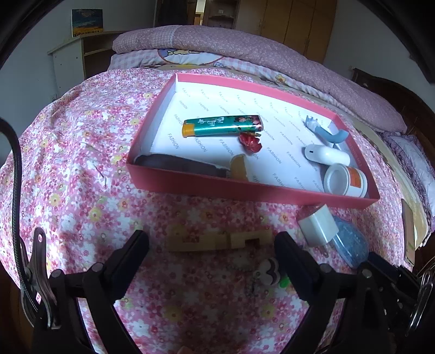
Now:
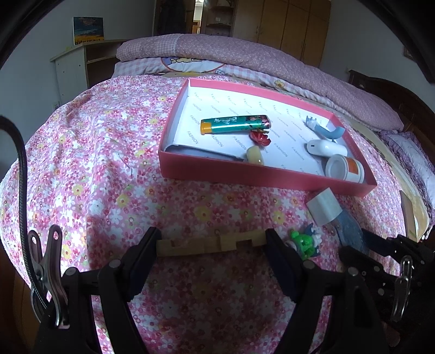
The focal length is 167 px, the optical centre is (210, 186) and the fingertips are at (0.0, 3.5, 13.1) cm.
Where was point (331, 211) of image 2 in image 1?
[326, 233]
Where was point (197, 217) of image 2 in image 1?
[169, 236]
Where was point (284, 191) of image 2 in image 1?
[273, 206]
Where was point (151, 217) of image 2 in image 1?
[123, 233]
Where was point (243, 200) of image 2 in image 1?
[224, 217]
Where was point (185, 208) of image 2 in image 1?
[157, 226]
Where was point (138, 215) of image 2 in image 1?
[110, 231]
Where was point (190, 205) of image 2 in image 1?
[163, 222]
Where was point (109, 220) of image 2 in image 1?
[81, 236]
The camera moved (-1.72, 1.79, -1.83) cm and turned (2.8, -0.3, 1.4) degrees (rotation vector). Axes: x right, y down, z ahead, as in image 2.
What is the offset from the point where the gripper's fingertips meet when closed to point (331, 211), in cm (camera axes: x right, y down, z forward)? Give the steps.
Match in image 1: (326, 233)
Lens distortion: too large to triangulate
Depth ≈ 12.2 cm
Right of the camera ≈ 11.1 cm
Down from the camera ≈ 2.3 cm
Offset = (right, down, depth) - fingertips = (11.1, 2.3, 12.2) - (0.0, 3.5, 13.1) = (11.1, -1.2, -0.9) cm
Would the fingertips close on that exact spot? no
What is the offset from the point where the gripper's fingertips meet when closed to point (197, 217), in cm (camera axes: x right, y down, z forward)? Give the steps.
Match in image 1: (169, 236)
Lens distortion: small
With the camera's turn undone = (169, 236) rotated by (-2.8, 0.3, -1.4) degrees = (171, 246)
Parallax in y = 246 - 217 = 29 px
Pixels from centre = 246 - 186 = 60 px
Depth = (focal length · move down - pixels from centre · move ahead) / parallax = (167 · 1.79 - 60 · (-1.83)) / 29 = (298.93 - (-109.8)) / 29 = 408.73 / 29 = 14.1 cm
Right of the camera = (x - centre x) · depth / focal length = (197 - 210) · 14.1 / 167 = -1.1 cm
Down from the camera = (y - centre y) · depth / focal length = (217 - 186) · 14.1 / 167 = 2.6 cm
Offset = (right, down, depth) - fingertips = (-1.1, 2.6, 14.1) - (0.0, 3.5, 13.1) = (-1.1, -0.9, 1.0) cm
Would the fingertips close on that exact spot? maybe
